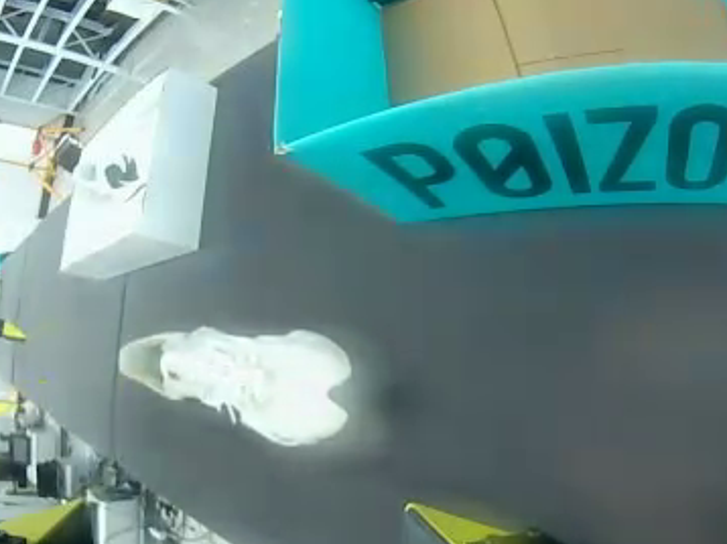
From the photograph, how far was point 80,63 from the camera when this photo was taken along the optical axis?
383.5 centimetres

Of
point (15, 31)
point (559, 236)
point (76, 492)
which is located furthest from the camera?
point (15, 31)

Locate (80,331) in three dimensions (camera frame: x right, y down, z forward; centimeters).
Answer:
(-65.3, 12.0, 83.5)

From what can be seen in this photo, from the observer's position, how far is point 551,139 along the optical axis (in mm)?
227

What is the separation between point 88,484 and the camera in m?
1.787

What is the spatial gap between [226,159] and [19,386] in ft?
4.675

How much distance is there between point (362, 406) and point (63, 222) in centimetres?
117.9

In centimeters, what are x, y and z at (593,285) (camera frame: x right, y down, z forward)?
(17.6, 0.1, 29.1)

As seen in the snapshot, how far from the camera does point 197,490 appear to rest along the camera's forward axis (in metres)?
0.487

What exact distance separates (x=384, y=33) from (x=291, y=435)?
0.438 metres

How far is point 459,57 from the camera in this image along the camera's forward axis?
1.254ft

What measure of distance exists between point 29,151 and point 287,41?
5271 millimetres

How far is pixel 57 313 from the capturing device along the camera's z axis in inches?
38.30

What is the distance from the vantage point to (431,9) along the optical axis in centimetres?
41.1

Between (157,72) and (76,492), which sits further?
(157,72)

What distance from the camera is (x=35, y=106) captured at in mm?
3769

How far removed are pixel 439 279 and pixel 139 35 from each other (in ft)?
14.604

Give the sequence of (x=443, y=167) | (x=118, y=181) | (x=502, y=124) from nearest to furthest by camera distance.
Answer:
(x=502, y=124) < (x=443, y=167) < (x=118, y=181)

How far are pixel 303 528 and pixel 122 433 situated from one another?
17.59 inches

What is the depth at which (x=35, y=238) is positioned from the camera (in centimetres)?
135.7

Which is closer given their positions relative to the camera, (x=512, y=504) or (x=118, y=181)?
(x=512, y=504)

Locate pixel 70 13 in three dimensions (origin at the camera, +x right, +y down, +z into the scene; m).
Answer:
(-2.592, -2.830, 3.000)

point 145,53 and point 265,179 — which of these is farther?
point 145,53
